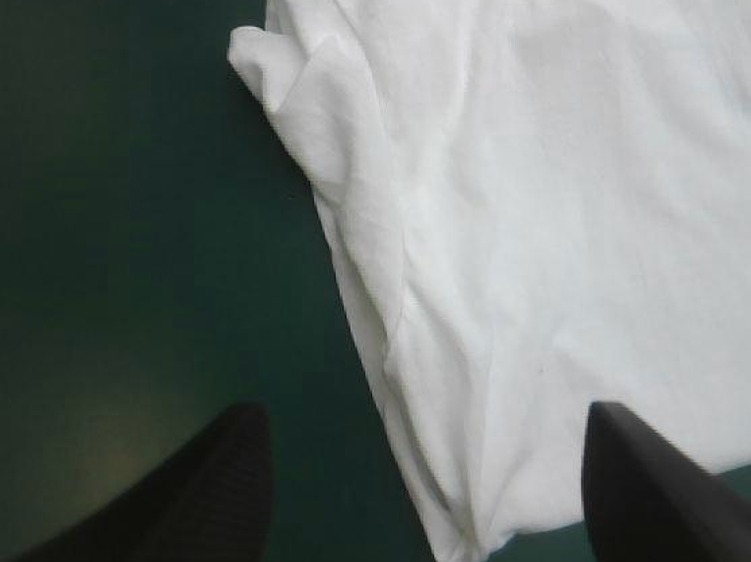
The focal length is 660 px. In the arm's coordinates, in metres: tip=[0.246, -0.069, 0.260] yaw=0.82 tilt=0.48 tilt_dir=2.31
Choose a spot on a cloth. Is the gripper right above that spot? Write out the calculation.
Cloth: at (585, 186)
Spot straight below the gripper: (416, 396)
Error right in the image ~ 0.083 m
Error up in the image ~ 0.094 m
Image right, in the arm's axes = (cos(yaw), sin(yaw)) = (cos(0.82), sin(0.82)) = (0.682, 0.731)
Image up, in the arm's axes = (-sin(yaw), cos(yaw)) = (-0.731, 0.682)
Move = error right * image right + error up * image up = 0.083 * (0.682, 0.731) + 0.094 * (-0.731, 0.682) = (-0.012, 0.125) m
Goal = tip + move = (0.246, -0.069) + (-0.012, 0.125) = (0.234, 0.056) m
Length of the move = sqrt((-0.012)**2 + 0.125**2) = 0.126 m
Lined up (within 0.02 m)? 0.126 >= 0.02, so no
